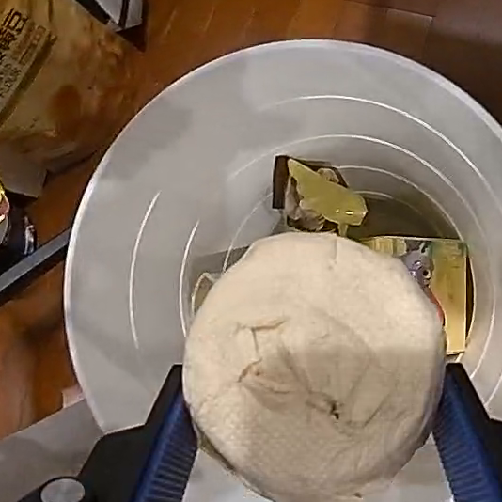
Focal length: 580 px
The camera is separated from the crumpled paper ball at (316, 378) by 10.1 centimetres.
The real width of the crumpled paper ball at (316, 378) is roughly 5.1 centimetres.
